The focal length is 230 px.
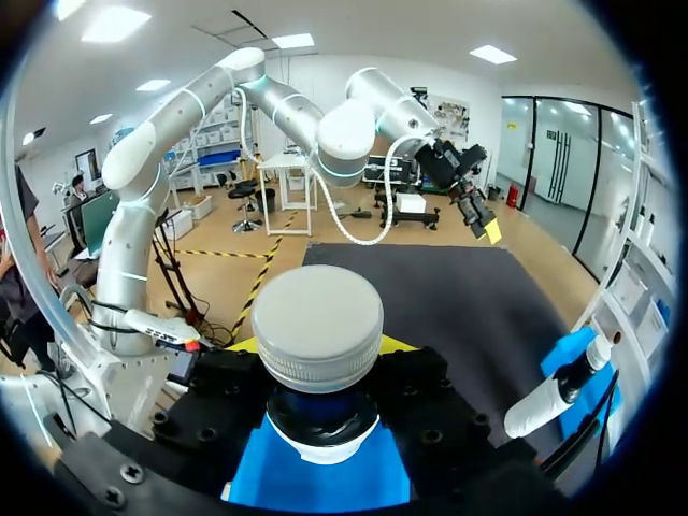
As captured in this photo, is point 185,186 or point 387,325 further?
point 185,186

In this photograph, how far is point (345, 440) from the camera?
76mm

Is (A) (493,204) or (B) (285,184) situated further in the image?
(A) (493,204)

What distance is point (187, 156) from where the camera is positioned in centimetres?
344.7

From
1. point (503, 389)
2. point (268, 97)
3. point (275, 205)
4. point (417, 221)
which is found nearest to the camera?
point (503, 389)

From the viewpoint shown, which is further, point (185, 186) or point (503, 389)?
point (185, 186)

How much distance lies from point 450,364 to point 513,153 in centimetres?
492.5

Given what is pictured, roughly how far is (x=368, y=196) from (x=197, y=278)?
2550 mm

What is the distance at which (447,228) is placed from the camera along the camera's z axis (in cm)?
245.3

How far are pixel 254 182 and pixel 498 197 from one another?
4.281 m

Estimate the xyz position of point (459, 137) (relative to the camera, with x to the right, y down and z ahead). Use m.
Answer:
(2.502, -2.252, 3.532)

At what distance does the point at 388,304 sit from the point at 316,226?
207.3 cm

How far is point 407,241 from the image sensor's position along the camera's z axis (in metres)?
2.216

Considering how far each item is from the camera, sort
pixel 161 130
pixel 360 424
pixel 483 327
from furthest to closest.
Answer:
pixel 483 327
pixel 161 130
pixel 360 424

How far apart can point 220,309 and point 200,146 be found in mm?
3499

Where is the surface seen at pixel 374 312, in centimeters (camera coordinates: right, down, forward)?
(1.4, 2.0, 7.4)

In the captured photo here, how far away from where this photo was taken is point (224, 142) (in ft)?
10.983

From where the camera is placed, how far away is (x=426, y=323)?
15.60 inches

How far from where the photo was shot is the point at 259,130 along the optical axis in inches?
140.59

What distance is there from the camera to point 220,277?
5.436ft

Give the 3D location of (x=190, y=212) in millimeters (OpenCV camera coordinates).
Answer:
(-1681, -472, 2315)

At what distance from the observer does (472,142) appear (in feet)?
11.633

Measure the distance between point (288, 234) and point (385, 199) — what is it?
1361mm
